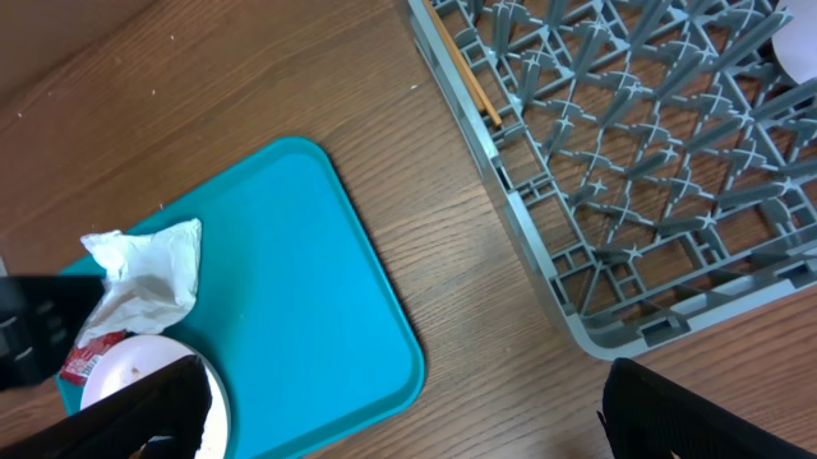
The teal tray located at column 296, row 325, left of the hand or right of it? Relative to the gripper, the teal tray is on the left.
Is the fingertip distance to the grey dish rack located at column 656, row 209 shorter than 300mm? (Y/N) N
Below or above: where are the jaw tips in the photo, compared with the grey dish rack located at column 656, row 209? In the photo, the jaw tips are below the grey dish rack located at column 656, row 209.
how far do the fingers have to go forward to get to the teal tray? Along the gripper's pointing direction, the teal tray lies ahead of the fingertips by 282mm.
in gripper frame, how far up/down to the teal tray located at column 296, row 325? In the tool frame, the vertical correction needed to align with the teal tray located at column 296, row 325 is 205mm down.
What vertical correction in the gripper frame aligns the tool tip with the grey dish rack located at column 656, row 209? In the gripper's own frame, the vertical correction needed to align with the grey dish rack located at column 656, row 209 is 66mm down.
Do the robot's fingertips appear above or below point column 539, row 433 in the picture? The robot's fingertips appear above point column 539, row 433 in the picture.
